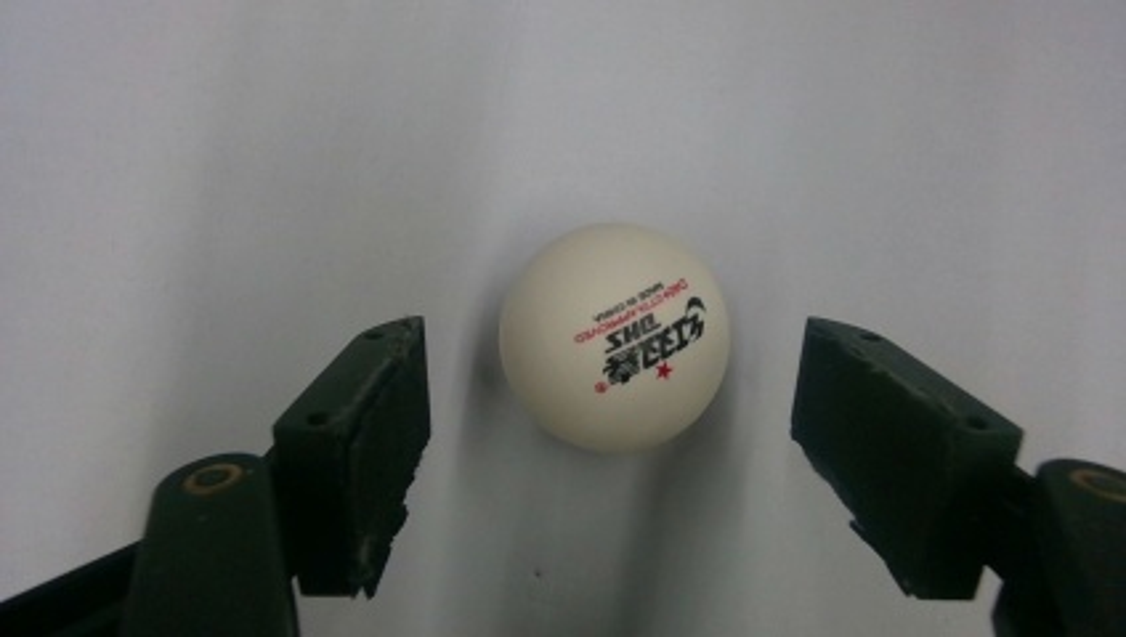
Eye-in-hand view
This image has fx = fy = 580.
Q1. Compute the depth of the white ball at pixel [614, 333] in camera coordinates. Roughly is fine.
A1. roughly 9 centimetres

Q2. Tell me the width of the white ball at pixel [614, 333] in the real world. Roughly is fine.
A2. roughly 4 centimetres

